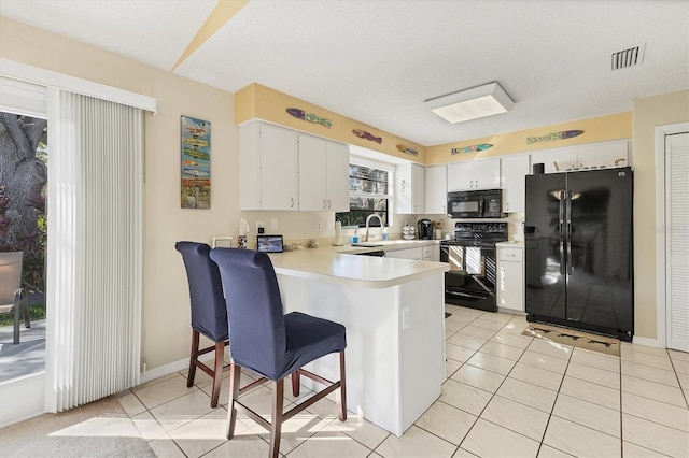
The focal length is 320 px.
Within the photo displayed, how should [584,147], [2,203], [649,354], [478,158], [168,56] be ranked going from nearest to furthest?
[2,203], [168,56], [649,354], [584,147], [478,158]

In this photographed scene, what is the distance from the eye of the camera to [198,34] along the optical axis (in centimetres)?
230

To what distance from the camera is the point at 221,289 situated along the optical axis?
2094mm

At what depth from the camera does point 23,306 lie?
7.13 ft

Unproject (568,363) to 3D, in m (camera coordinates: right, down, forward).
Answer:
(1.98, 1.19, 2.79)

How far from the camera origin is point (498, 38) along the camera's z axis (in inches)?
85.9

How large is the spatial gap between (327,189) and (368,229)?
1299mm

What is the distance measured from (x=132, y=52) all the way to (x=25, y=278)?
5.88 ft

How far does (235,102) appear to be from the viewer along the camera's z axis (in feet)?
10.2

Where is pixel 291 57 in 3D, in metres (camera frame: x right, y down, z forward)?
(-0.41, -1.33, 2.46)

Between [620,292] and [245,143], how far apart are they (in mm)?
4136

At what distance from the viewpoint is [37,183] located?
220 centimetres

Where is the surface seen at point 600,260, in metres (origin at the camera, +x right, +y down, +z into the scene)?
(2.76, 0.34, 3.42)

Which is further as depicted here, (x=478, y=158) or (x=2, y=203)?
(x=478, y=158)

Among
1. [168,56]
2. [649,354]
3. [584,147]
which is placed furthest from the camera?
[584,147]

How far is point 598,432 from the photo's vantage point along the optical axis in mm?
1870

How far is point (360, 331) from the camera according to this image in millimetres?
2043

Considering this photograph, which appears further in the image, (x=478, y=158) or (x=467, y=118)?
(x=478, y=158)

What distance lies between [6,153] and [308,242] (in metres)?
2.56

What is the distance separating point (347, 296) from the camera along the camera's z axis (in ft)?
6.92

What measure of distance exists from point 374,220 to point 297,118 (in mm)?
2221

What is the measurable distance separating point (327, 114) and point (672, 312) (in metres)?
4.04

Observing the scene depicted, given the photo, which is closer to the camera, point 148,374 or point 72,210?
point 72,210
